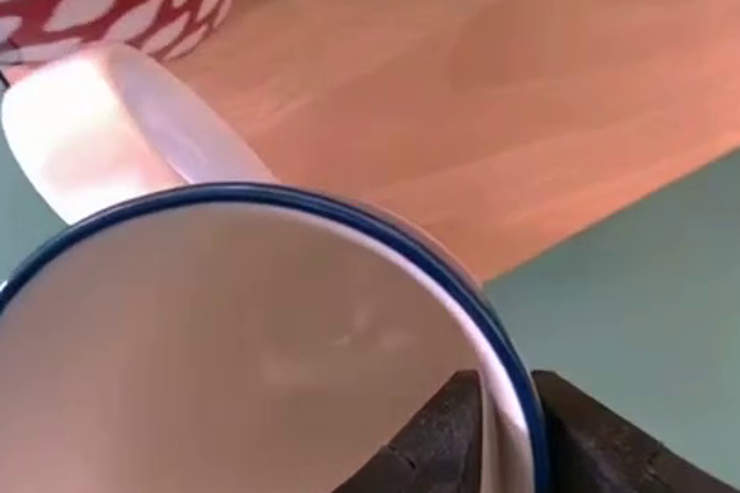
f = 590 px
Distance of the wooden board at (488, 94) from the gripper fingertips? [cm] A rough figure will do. 9
